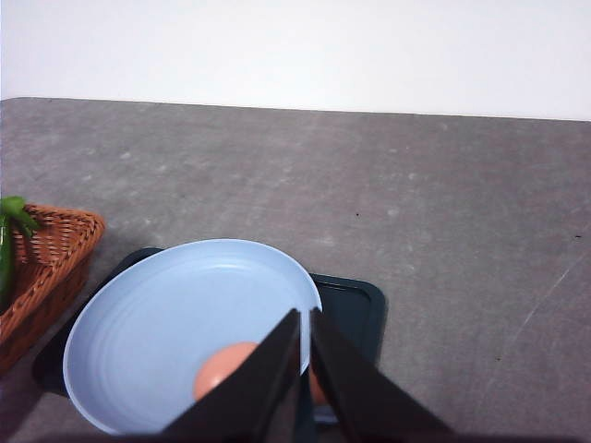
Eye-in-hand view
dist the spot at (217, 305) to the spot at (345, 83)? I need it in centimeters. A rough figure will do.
47 cm
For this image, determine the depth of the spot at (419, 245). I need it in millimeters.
438 mm
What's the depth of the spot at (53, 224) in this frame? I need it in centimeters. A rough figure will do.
42 cm
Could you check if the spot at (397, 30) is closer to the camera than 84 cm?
yes
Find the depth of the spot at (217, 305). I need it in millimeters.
380 mm
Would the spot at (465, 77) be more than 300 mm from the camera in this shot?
yes
